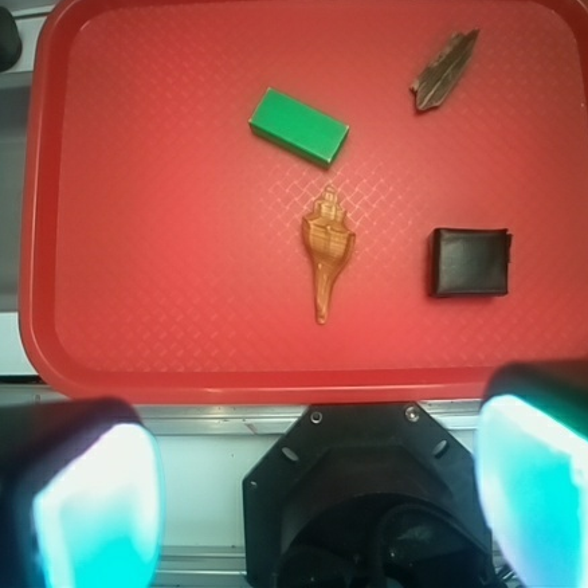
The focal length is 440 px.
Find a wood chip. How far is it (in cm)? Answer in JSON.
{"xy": [445, 69], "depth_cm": 30.3}
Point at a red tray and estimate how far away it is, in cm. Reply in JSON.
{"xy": [317, 379], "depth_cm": 28.3}
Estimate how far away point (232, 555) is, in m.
0.28
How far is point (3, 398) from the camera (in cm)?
28.6
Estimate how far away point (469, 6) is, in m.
0.32
